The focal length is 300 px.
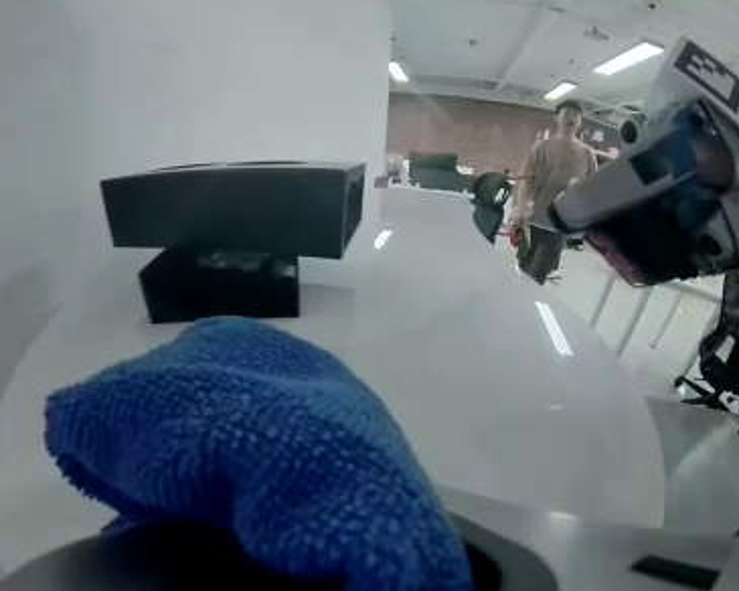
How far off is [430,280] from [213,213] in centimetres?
21.8

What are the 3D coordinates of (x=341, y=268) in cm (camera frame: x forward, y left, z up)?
(33.6, 3.1, 3.1)

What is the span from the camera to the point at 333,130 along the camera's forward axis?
1.057m

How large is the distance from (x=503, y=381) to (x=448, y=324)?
0.227ft

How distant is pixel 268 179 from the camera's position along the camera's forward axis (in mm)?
215

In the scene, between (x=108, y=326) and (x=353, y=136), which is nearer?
(x=108, y=326)

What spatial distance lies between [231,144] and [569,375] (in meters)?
0.674

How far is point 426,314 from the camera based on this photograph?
247 millimetres

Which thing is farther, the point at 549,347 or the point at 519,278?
the point at 519,278

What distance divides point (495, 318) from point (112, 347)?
0.301 m

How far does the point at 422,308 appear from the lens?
0.257 meters

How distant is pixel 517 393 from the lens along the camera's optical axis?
0.164 metres

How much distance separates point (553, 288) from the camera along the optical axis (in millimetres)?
3018

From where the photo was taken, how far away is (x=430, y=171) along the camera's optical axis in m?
3.537

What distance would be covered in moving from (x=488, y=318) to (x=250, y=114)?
660 millimetres

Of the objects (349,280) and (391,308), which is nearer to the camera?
(391,308)

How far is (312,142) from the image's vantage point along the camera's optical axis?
924mm

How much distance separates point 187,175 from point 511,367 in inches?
10.97

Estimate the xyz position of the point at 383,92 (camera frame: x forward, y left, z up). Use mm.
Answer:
(1651, -99, 1202)

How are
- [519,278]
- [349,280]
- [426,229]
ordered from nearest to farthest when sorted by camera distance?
[349,280] < [519,278] < [426,229]

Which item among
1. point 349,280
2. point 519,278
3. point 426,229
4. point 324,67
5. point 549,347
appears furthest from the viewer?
point 324,67

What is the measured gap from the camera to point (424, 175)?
140.10 inches

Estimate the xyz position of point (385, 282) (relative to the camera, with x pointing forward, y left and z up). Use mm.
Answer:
(308, -16, 14)
